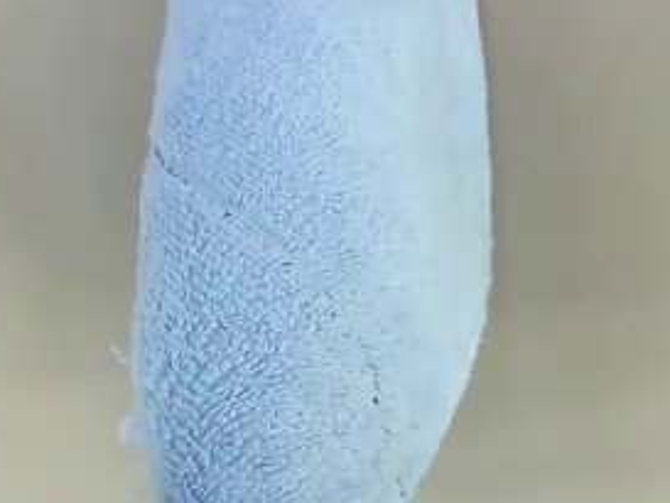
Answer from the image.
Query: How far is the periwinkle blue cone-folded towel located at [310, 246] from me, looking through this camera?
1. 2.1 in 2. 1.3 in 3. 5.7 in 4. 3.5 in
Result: 3
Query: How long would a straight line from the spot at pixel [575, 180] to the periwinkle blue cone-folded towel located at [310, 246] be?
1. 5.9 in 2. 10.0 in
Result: 1
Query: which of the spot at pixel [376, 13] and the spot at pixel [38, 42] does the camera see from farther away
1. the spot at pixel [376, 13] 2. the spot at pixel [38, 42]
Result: 2
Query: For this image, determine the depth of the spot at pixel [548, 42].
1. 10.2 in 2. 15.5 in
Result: 1
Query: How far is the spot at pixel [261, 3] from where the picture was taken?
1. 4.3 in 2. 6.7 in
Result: 2
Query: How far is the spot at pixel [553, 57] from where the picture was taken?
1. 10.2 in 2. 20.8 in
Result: 1
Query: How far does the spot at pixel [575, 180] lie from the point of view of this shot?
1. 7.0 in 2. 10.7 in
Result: 2
